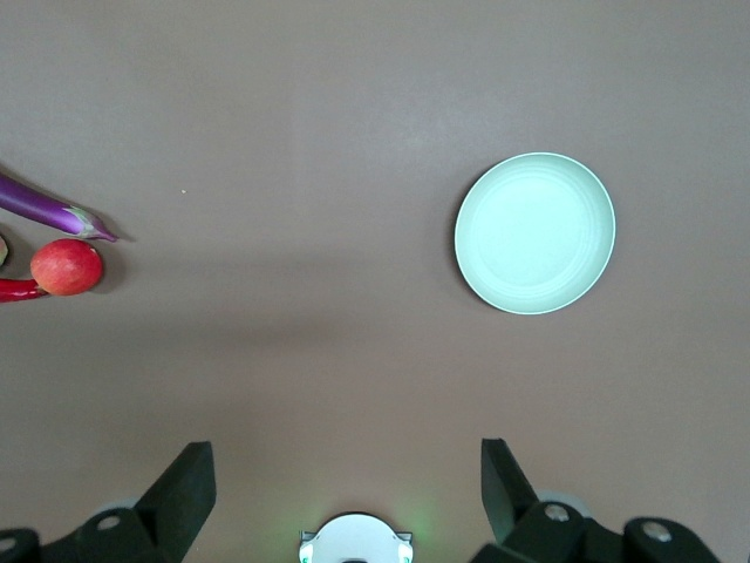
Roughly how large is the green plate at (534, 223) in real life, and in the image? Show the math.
Real size: about 22.5 cm
Edge pixels: (534, 153), (534, 313)
Apparent size = 313 - 153 = 160 px
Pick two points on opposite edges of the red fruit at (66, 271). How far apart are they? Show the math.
Real size: about 7.3 cm
Edge pixels: (66, 239), (66, 294)
Apparent size = 294 - 239 = 55 px
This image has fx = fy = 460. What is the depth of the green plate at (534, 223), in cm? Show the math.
Depth = focal length * real size / apparent size = 460 * 22.5 / 160 = 64.7 cm
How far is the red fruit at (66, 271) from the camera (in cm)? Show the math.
Depth = focal length * real size / apparent size = 460 * 7.3 / 55 = 61.1 cm
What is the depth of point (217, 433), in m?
0.709
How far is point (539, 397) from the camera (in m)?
0.703
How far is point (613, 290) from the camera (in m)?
0.667
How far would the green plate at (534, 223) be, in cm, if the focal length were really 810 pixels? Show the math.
Depth = focal length * real size / apparent size = 810 * 22.5 / 160 = 113.9 cm
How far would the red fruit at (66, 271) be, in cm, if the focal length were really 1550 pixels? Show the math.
Depth = focal length * real size / apparent size = 1550 * 7.3 / 55 = 205.7 cm
